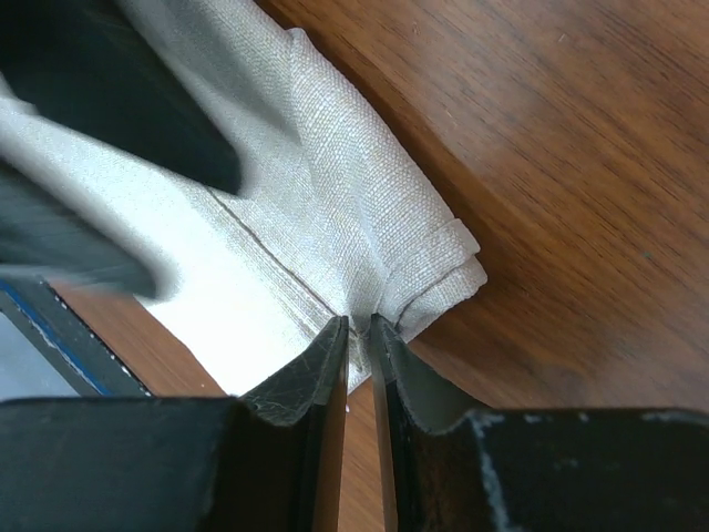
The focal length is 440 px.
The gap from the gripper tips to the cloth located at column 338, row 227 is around 1.4 inches.
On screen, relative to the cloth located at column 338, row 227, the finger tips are lower.
